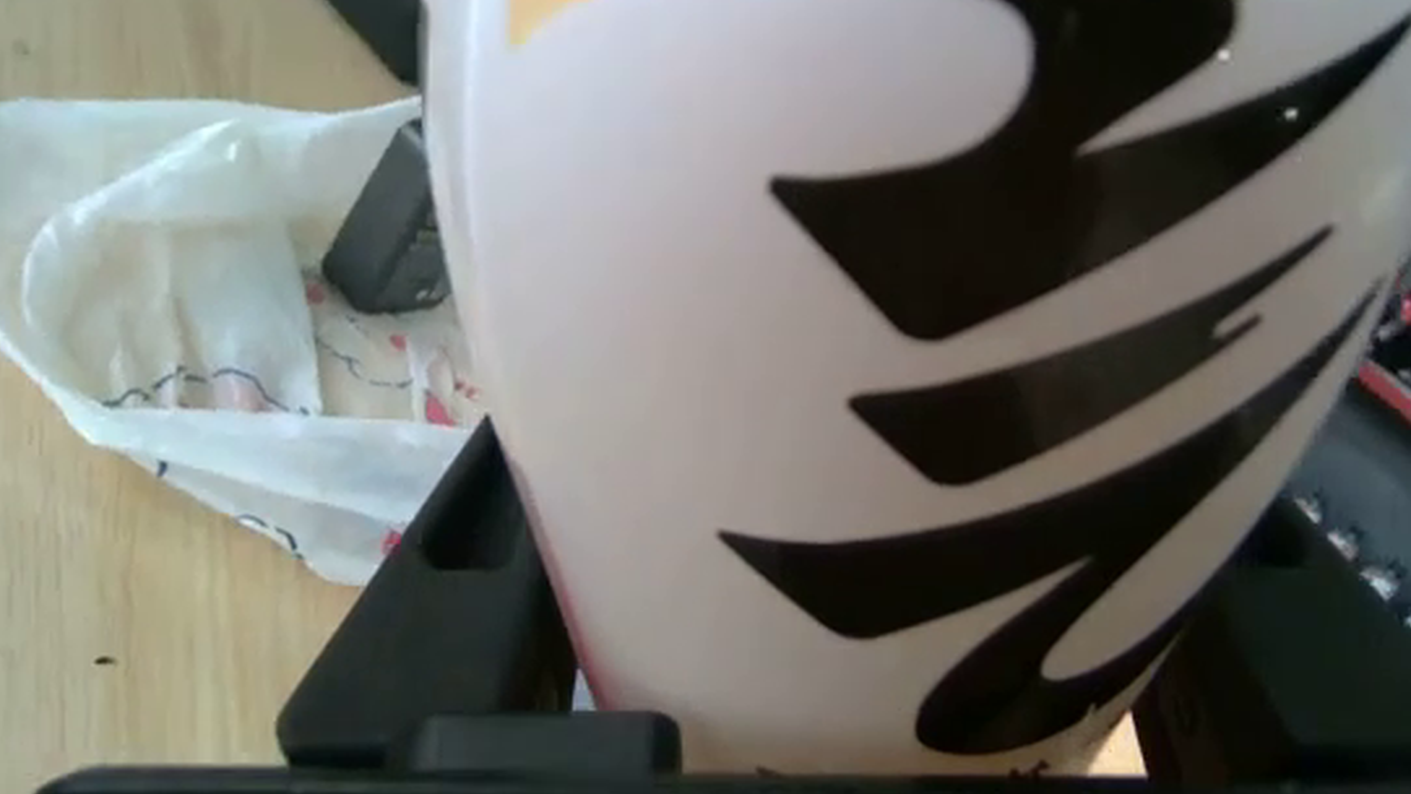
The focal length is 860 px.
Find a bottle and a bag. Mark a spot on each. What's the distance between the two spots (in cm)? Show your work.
Bottle: at (985, 321), depth: about 5.2 cm
Bag: at (152, 321), depth: about 34.0 cm
Difference across the image: about 25.9 cm
Depth difference = 34.0 - 5.2 = 28.8 cm
Straight-line distance = sqrt(difference across the image^2 + depth difference^2) = sqrt(25.9^2 + 28.8^2) = 38.7 cm
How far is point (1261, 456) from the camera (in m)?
0.063
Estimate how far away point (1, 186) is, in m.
0.324
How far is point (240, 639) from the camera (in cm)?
28.0
